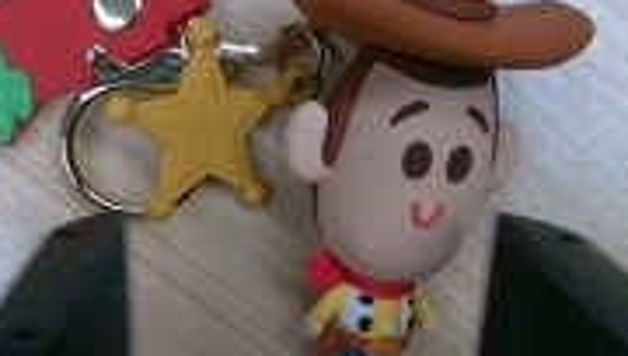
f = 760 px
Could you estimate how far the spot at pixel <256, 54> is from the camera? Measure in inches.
Estimated at 4.8 in.

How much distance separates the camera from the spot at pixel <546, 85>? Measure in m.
Somewhere near 0.133 m.

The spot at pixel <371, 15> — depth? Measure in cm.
The depth is 9.9 cm.

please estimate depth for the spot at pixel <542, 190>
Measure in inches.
5.3 in or so.

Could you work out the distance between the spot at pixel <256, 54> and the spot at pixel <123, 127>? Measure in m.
Best guess: 0.024 m.

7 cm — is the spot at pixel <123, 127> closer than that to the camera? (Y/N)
N.

